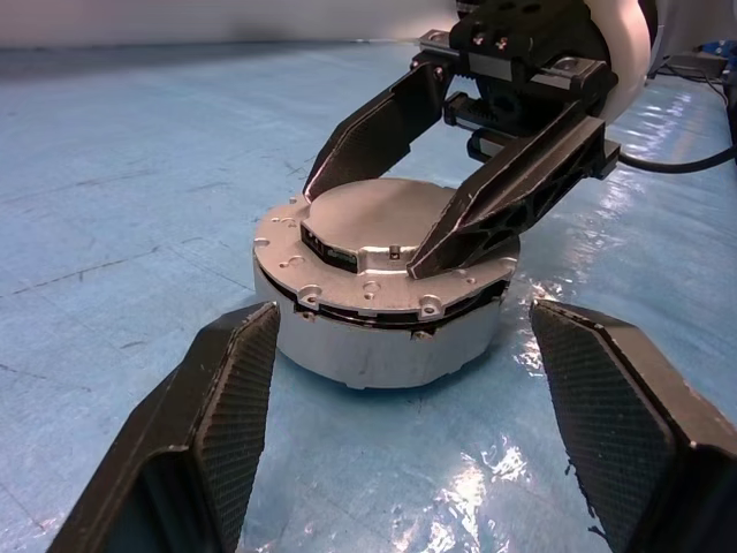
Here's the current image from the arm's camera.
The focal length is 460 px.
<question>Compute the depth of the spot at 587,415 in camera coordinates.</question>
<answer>Somewhere near 8.1 centimeters.</answer>
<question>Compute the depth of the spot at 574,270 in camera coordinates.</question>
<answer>Somewhere near 22.6 centimeters.</answer>
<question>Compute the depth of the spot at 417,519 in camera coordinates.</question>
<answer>Somewhere near 11.5 centimeters.</answer>
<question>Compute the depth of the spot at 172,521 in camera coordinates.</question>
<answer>Somewhere near 6.2 centimeters.</answer>
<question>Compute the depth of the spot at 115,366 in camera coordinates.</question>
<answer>Somewhere near 14.6 centimeters.</answer>
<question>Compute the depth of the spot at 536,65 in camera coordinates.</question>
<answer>Somewhere near 14.2 centimeters.</answer>
